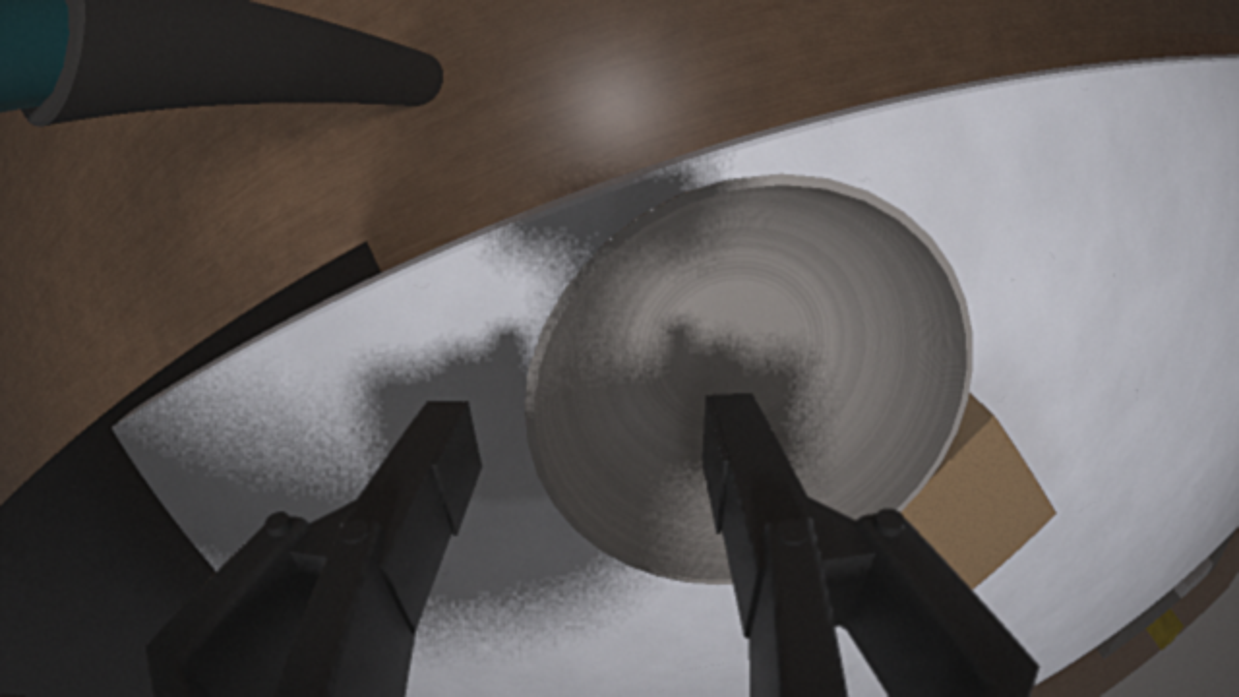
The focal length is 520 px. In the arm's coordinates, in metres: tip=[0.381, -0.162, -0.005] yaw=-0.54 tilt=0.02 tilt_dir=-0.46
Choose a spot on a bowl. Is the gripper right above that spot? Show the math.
Bowl: at (765, 324)
Going straight down, the gripper lands at: (596, 309)
Gap right in the picture ≈ 0.067 m
Gap up in the picture ≈ -0.017 m
Picture right, in the arm's axes = (cos(yaw), sin(yaw)) = (cos(-0.54), sin(-0.54)) = (0.858, -0.514)
Picture up, in the arm's axes = (-sin(yaw), cos(yaw)) = (0.514, 0.858)
Move = gap right × picture right + gap up × picture up = 0.067 × (0.858, -0.514) + (-0.017) × (0.514, 0.858) = (0.049, -0.049) m
Target = tip + move = (0.381, -0.162) + (0.049, -0.049) = (0.430, -0.211) m
Distance to move = √(0.049² + (-0.049)²) = 0.069 m
Lined up (within 0.02 m)? 0.069 ≥ 0.02, so no
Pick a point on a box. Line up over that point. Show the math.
Box: at (980, 498)
Going straight down, the gripper lands at: (596, 309)
Gap right in the picture ≈ 0.196 m
Gap up in the picture ≈ -0.111 m
Picture right, in the arm's axes = (cos(yaw), sin(yaw)) = (cos(-0.54), sin(-0.54)) = (0.858, -0.514)
Picture up, in the arm's axes = (-sin(yaw), cos(yaw)) = (0.514, 0.858)
Move = gap right × picture right + gap up × picture up = 0.196 × (0.858, -0.514) + (-0.111) × (0.514, 0.858) = (0.111, -0.196) m
Target = tip + move = (0.381, -0.162) + (0.111, -0.196) = (0.492, -0.358) m
Distance to move = √(0.111² + (-0.196)²) = 0.225 m
Lined up before the move (within 0.02 m)? 0.225 ≥ 0.02, so no
